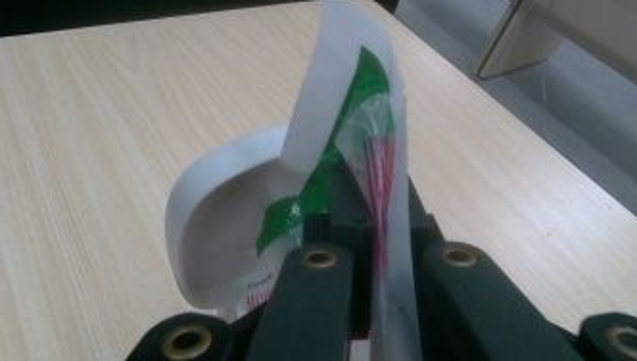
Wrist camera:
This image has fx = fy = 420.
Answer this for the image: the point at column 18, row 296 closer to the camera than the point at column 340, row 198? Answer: nope
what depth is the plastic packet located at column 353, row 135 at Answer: 95 millimetres
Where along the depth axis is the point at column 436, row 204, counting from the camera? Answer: 364 millimetres
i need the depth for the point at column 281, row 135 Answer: 99 millimetres
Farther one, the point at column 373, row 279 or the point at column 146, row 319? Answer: the point at column 146, row 319
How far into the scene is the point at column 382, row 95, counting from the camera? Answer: 92 millimetres
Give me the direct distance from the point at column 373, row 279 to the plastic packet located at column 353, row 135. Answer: 33 millimetres
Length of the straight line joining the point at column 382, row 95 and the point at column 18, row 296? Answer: 257 millimetres
